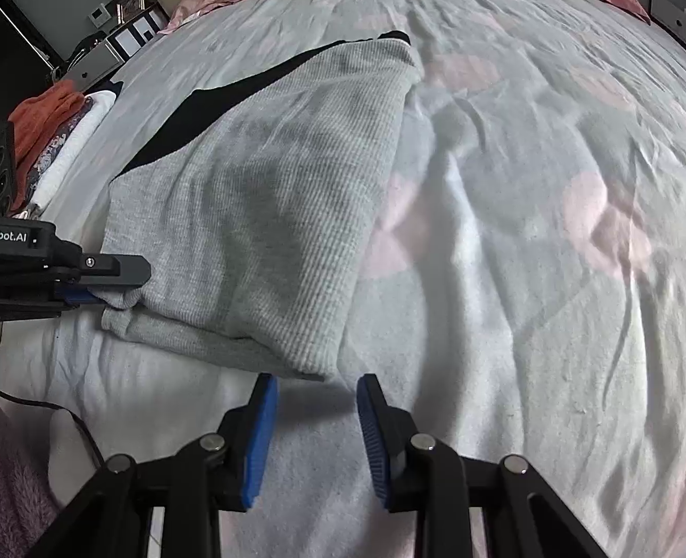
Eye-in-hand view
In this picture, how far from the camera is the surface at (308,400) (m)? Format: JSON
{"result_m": 0.135}

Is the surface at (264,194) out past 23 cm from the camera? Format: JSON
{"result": false}

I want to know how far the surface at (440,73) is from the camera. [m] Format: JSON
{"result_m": 0.218}

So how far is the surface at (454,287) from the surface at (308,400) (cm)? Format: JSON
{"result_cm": 8.4}

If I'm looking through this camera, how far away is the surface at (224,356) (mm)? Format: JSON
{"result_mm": 152}

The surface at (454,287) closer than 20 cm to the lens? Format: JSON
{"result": true}

